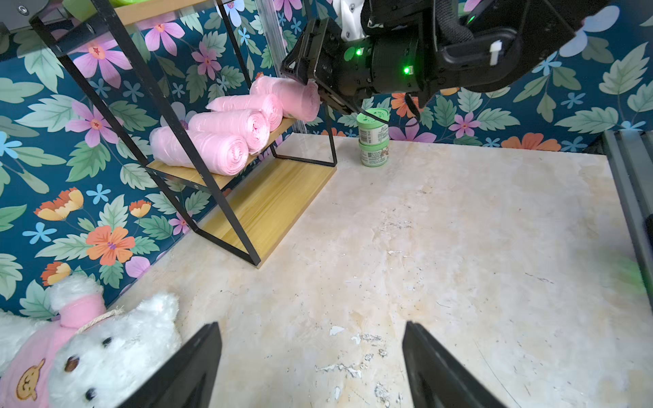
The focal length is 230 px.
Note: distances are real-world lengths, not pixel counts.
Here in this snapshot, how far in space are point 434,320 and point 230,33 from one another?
0.62m

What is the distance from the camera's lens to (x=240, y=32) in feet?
1.95

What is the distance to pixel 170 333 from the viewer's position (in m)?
0.31

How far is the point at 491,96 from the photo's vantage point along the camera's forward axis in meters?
0.50

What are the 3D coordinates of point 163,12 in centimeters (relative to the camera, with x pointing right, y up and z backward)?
(-14.8, 17.7, -22.2)

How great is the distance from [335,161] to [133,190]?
436mm

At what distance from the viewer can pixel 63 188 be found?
390 millimetres

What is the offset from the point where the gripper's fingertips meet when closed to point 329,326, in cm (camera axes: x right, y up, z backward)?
(1.8, -10.7, -22.1)

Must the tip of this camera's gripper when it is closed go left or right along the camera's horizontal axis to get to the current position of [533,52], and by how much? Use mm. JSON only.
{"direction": "right", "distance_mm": 145}

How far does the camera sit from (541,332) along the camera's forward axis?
26.0 cm

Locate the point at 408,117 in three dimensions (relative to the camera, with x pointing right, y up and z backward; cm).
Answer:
(25.4, 22.5, -62.1)

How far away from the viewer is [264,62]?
2.194ft

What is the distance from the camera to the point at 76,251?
41.7cm

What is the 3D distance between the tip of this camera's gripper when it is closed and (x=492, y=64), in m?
0.19

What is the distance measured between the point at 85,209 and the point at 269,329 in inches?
15.67

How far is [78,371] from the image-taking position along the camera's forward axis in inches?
9.62

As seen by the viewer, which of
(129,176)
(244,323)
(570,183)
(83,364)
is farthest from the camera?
(129,176)

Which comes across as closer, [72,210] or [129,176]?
[72,210]

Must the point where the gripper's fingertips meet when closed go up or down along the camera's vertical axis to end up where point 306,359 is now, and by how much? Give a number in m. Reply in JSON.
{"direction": "down", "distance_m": 0.135}

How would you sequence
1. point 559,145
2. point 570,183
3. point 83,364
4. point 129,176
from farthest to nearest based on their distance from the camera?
1. point 559,145
2. point 129,176
3. point 570,183
4. point 83,364

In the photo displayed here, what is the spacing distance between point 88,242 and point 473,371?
0.63 m

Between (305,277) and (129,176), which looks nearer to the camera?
(305,277)

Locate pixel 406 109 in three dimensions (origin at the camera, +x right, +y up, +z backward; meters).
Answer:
(0.243, 0.242, -0.612)

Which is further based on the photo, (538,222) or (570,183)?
(570,183)

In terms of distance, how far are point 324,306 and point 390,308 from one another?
9.3cm

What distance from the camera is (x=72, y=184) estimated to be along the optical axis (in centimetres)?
39.8

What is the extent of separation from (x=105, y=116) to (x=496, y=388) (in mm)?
611
